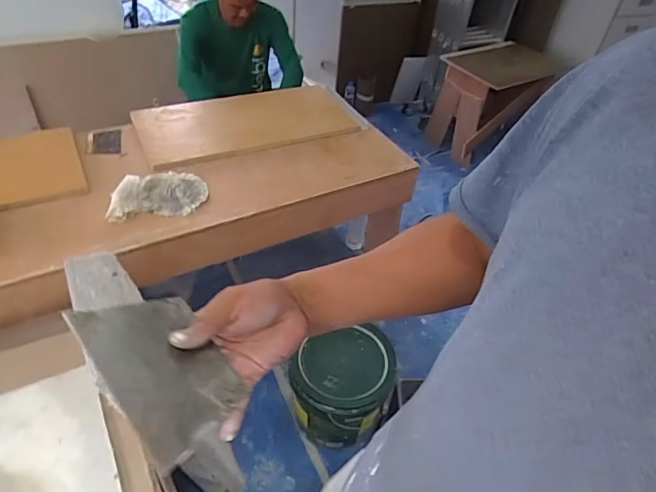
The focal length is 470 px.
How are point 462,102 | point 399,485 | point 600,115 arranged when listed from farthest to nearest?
point 462,102, point 399,485, point 600,115

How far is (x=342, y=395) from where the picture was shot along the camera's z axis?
1.27 meters

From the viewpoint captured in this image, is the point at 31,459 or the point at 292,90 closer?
the point at 31,459

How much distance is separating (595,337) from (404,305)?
252 mm

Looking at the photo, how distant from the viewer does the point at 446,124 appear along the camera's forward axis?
2.81 metres

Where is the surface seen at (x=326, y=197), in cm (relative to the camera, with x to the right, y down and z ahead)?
(-0.4, -14.6, 141.8)

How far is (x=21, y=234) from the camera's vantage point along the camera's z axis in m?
1.16

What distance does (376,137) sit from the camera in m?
1.69

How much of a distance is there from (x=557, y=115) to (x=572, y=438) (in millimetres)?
201

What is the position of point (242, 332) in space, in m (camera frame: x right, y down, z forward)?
(-0.080, 0.081, 0.439)

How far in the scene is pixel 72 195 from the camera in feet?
4.21

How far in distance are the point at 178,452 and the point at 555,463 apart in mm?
249

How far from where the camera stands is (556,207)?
27.4 cm

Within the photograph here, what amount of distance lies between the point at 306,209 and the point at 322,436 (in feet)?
2.22

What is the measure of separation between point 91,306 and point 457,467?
31.53 inches

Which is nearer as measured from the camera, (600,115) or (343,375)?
(600,115)

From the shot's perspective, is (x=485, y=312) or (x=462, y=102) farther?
(x=462, y=102)

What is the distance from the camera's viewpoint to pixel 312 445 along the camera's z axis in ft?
4.71

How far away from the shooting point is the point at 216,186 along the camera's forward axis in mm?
1365

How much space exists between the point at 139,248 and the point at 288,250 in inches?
34.74

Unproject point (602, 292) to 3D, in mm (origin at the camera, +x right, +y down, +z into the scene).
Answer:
(139, 23, 235)

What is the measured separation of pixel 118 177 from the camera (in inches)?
55.73

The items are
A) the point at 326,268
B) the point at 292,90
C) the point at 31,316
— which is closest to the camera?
the point at 326,268
